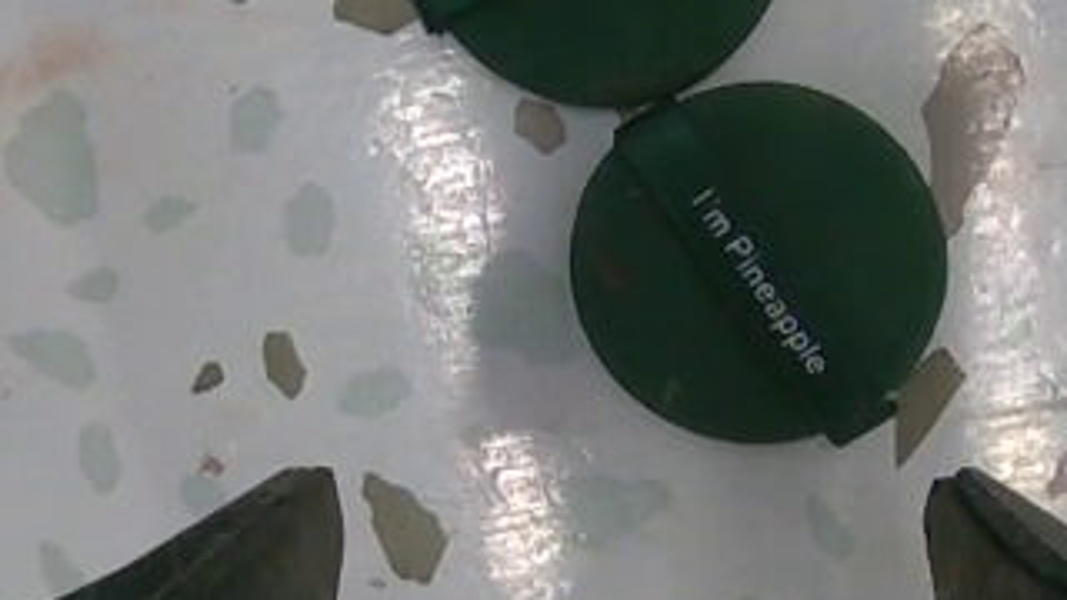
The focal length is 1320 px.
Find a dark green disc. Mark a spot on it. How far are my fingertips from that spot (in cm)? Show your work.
Where the fingertips would meet: at (627, 498), depth ≈ 14.9 cm
Dark green disc: at (758, 238), depth ≈ 17.9 cm
Forward = object depth - fingertip depth = 17.9 - 14.9 = 3.0 cm
Right of the fingertips ≈ 1.8 cm
Down from the fingertips ≈ -3.2 cm
Total distance = sqrt(forward^2 + right^2 + down^2) = sqrt(3.0^2 + 1.8^2 + (-3.2)^2) = 4.7 cm
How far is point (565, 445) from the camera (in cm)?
19.8
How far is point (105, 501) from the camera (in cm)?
20.8
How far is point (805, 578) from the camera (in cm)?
20.1
